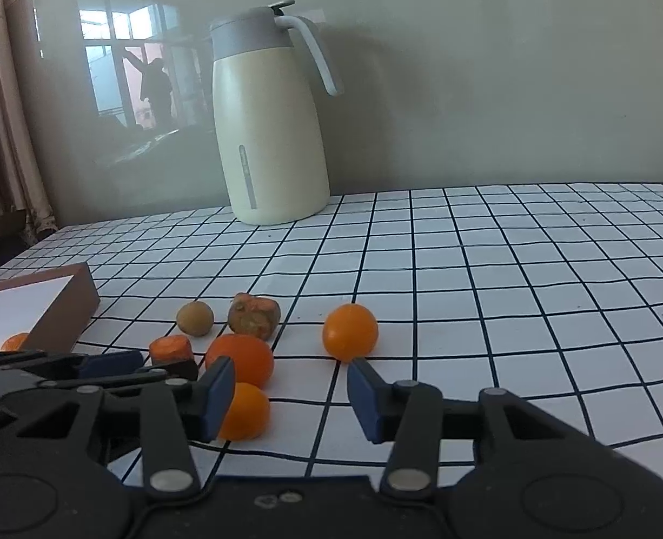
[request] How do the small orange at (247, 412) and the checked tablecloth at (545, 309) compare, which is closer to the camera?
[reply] The small orange
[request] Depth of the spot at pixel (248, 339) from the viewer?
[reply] 0.227 meters
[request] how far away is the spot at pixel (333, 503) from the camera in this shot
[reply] 0.053 meters
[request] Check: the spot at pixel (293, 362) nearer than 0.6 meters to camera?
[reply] Yes
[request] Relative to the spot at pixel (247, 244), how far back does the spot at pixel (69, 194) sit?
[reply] 0.246 meters
